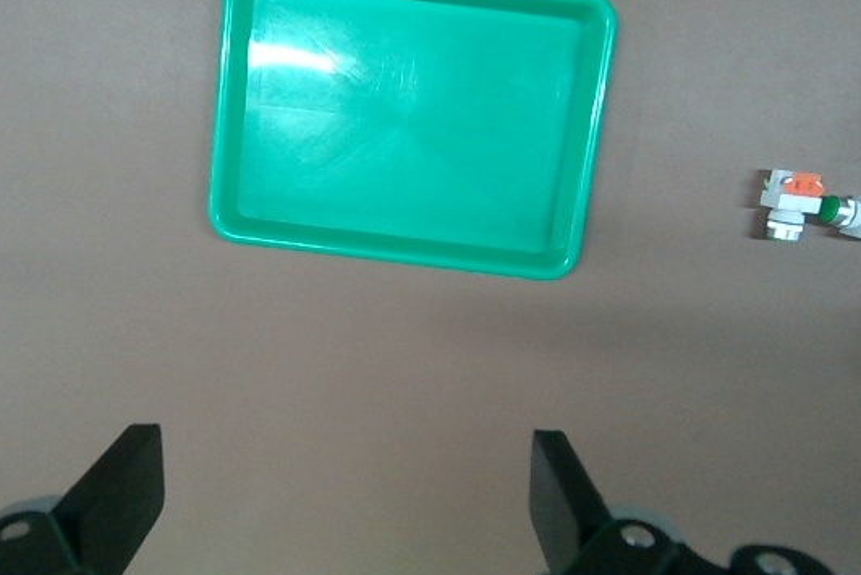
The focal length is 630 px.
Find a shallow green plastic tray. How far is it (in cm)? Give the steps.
Position in the image: (408, 115)
Edges: (219, 95), (597, 138)
Size in the image = sqrt((597 - 219)^2 + (138 - 95)^2) = 380 px
Physical size: about 33.4 cm
Depth = focal length * physical size / size in the image = 630 * 33.4 / 380 = 55.4 cm
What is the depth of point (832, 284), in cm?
58.9
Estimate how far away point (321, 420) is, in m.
0.62
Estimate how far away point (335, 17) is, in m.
0.56
